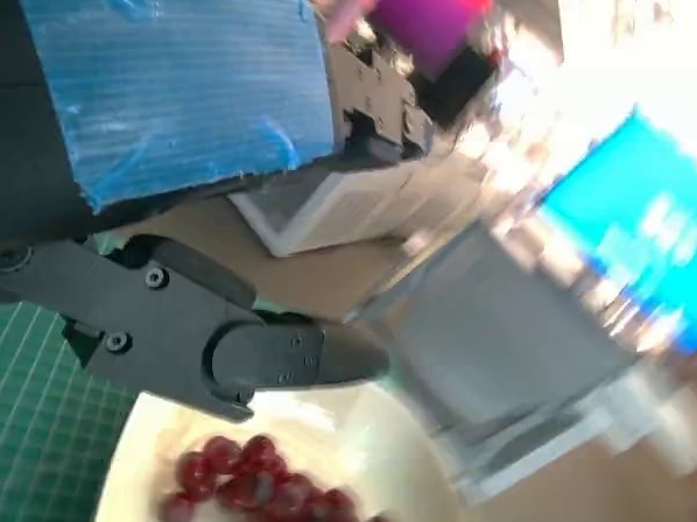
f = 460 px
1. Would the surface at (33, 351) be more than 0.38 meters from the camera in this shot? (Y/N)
N
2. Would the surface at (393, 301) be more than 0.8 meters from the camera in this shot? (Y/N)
Y
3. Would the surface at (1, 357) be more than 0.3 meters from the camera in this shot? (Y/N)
N
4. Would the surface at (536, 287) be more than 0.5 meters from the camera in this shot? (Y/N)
Y
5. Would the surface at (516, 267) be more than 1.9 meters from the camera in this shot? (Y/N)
N
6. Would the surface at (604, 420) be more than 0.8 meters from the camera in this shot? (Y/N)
Y
